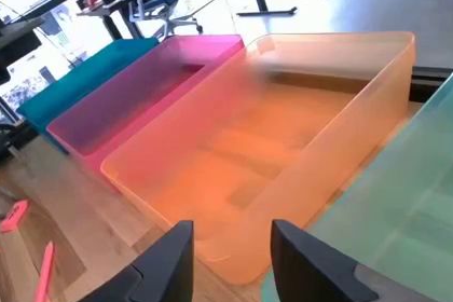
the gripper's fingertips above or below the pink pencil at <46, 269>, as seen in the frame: above
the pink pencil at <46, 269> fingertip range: 32 centimetres
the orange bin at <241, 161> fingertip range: 26 centimetres
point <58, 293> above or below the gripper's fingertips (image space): below
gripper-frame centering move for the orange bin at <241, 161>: right: 3 centimetres, down: 6 centimetres
